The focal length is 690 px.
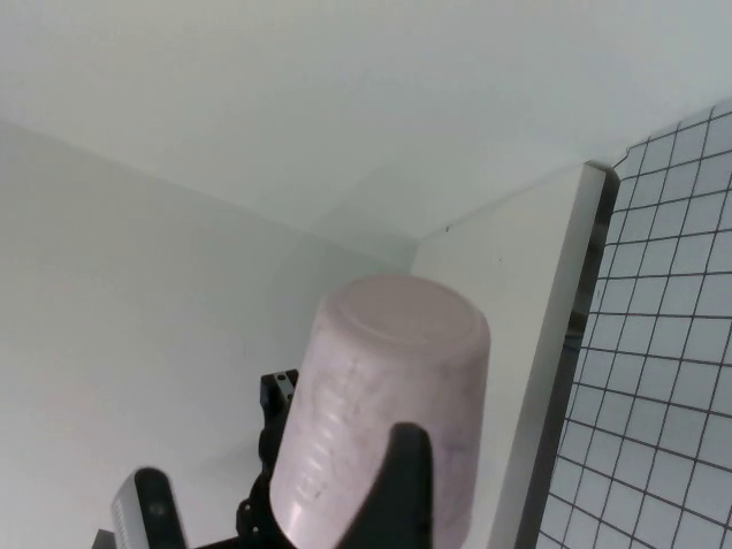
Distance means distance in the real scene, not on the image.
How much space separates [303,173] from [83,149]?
54.0cm

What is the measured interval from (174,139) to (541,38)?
2.613 ft

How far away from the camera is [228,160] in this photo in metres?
1.319

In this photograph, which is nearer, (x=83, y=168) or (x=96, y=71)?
(x=96, y=71)

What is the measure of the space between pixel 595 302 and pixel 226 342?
944mm

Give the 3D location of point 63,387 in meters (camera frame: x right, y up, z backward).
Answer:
(-0.614, -0.230, -1.417)

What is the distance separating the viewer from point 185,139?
127.8 centimetres

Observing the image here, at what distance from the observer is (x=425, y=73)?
827 millimetres

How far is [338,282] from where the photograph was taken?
1.649 metres

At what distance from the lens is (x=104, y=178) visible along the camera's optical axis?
149.1 centimetres

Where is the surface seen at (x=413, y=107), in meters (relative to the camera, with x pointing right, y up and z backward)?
(0.063, 0.219, -0.918)

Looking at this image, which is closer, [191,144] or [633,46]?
[633,46]

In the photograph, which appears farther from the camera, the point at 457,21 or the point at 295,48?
the point at 295,48

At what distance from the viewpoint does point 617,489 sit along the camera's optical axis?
66.4 centimetres

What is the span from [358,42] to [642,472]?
544 mm

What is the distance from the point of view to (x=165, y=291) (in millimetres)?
1508

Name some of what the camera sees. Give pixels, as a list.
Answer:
- cup [386, 401]

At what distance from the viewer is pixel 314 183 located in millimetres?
1311
